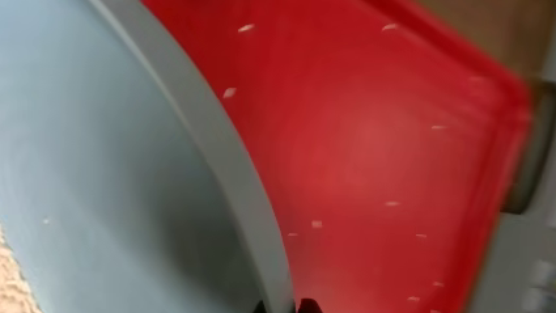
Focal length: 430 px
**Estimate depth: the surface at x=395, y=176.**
I'd estimate 37.1 cm.

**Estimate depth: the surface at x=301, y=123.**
I'd estimate 30.8 cm.

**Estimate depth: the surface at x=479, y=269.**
I'd estimate 45.5 cm.

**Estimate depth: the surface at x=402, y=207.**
I'd estimate 38.3 cm.

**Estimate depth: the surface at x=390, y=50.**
I'd estimate 33.6 cm.

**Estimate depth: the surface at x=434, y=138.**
I'd estimate 38.7 cm.

